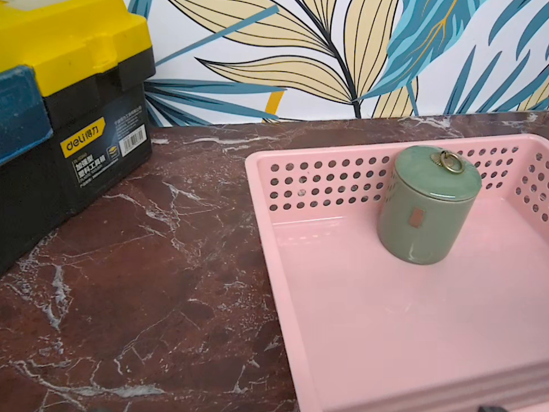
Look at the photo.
Hooking the olive canister and towing it leftward across the picture would take it which way, toward the centre or away from the centre?
toward the centre
Nudging the olive canister so it sits further from the image's vertical centre line means moving it which way, left or right?
right
